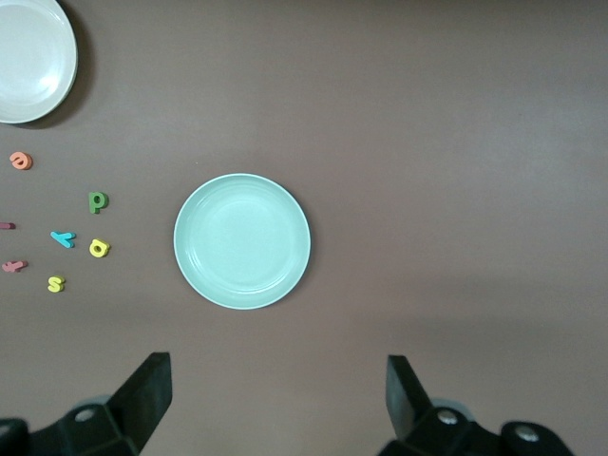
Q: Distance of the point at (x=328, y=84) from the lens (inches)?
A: I'd estimate 20.7 inches.
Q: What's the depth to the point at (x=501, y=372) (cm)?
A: About 56.7 centimetres from the camera.
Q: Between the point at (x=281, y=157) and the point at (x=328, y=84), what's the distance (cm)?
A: They're about 12.3 centimetres apart.
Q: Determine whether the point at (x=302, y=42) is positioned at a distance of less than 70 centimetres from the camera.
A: yes
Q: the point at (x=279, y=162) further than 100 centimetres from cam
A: no
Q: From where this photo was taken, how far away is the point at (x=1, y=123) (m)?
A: It's roughly 0.548 metres from the lens.
